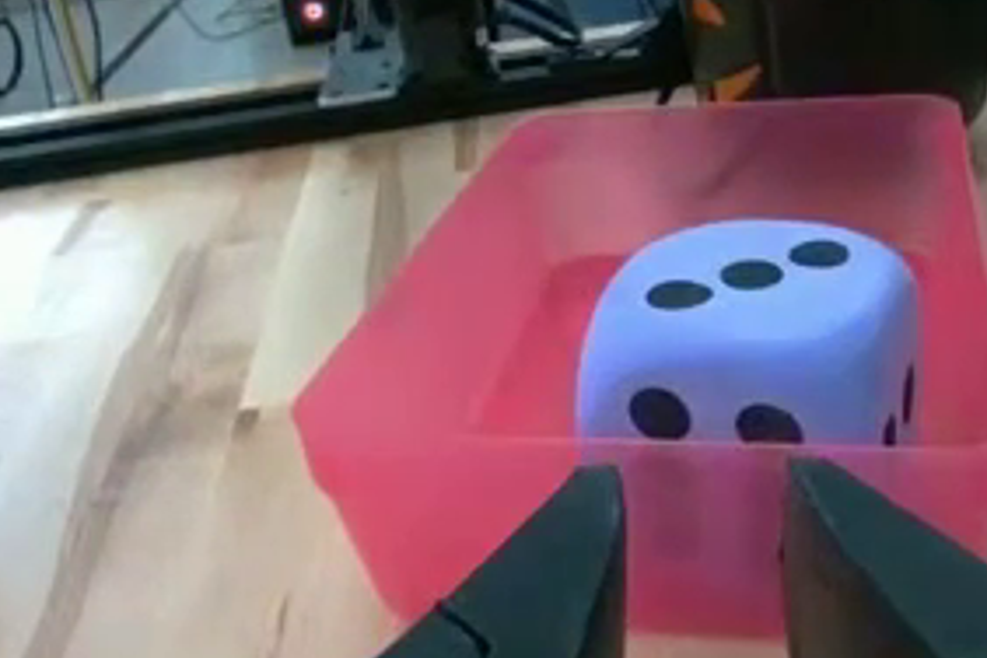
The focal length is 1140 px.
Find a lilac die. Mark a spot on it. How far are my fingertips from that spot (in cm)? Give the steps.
Where the fingertips would meet: pixel (710, 506), depth ≈ 11.0 cm
Lilac die: pixel (743, 334), depth ≈ 28.1 cm
Forward = object depth − fingertip depth = 28.1 − 11.0 = 17.1 cm
Right of the fingertips ≈ 2.4 cm
Down from the fingertips ≈ -1.3 cm
Straight-line distance = √(forward² + right² + down²) = √(17.1² + 2.4² + (-1.3)²) = 17.3 cm
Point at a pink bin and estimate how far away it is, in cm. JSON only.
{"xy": [407, 491], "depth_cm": 29.1}
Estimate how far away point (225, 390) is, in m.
0.45
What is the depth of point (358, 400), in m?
0.33
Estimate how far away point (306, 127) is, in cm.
71.8
